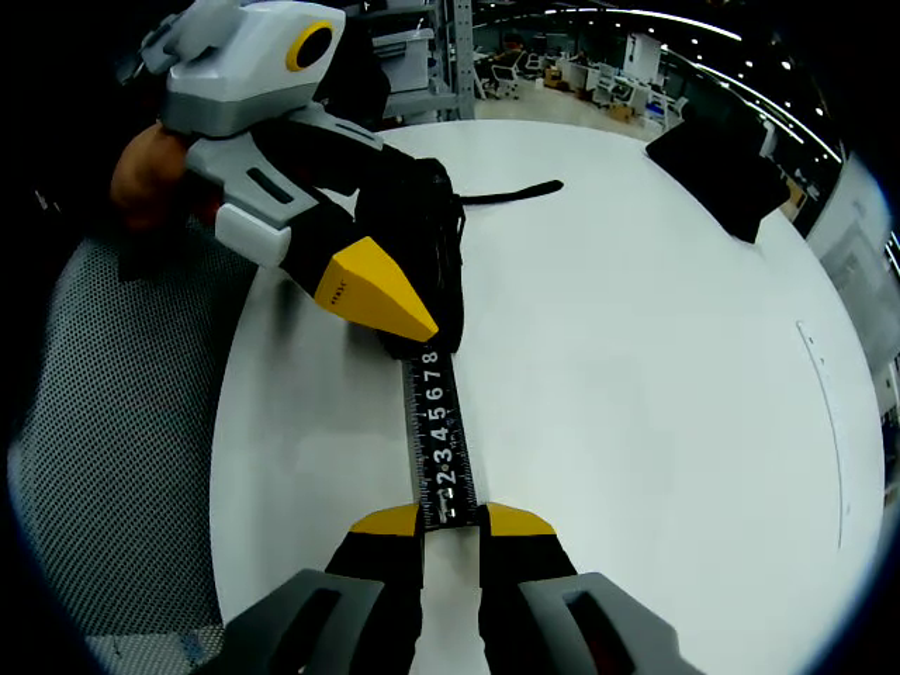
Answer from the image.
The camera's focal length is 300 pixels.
Input: Grasp planning: width of the tape measure? Use centimeters. Digits only.
Output: 2.3
Input: From this vantage point, how far off is the tape measure? Use centimeters. Digits only.
Output: 12.4
